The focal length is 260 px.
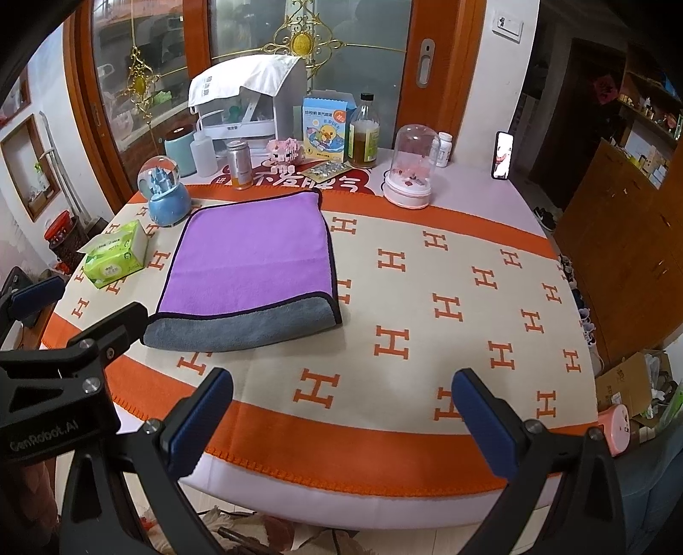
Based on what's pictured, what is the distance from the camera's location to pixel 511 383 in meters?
0.31

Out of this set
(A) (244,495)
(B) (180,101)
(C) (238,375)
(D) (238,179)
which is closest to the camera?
(A) (244,495)

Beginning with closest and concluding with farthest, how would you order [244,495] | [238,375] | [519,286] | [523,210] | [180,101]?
[244,495], [238,375], [519,286], [523,210], [180,101]

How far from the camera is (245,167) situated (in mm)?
509

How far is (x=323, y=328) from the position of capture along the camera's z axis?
34.0cm

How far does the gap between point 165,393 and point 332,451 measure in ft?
0.77

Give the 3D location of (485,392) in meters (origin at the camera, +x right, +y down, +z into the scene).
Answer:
(0.059, 0.041, 0.090)

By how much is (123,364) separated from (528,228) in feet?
2.96

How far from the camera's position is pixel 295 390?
0.30m

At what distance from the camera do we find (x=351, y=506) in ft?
0.72

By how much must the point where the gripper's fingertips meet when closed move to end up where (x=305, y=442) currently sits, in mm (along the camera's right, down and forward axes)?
(-44, 135, 135)

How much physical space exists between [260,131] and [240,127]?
59 mm

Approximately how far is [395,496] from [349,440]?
0.09 metres

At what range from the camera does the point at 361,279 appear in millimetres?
406

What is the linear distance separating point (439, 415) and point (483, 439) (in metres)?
0.24

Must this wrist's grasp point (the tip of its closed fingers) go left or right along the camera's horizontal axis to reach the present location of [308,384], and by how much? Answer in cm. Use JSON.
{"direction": "left", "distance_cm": 4.3}

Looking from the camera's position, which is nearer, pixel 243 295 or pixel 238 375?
pixel 238 375

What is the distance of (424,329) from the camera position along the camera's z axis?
0.36 m

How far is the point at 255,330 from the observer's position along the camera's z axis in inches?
13.04

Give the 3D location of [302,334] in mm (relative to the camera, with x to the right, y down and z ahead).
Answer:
(-52, 53, 337)

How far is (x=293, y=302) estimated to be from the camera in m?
0.36

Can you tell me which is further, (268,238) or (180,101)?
(180,101)

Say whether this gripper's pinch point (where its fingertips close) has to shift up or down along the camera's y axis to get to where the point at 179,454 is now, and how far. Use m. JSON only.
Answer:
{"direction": "down", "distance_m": 0.018}

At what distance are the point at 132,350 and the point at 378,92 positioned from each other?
0.88m

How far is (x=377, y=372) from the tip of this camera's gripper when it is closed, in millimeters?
206

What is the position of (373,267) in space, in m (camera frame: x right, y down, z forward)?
(0.050, -0.042, 0.421)
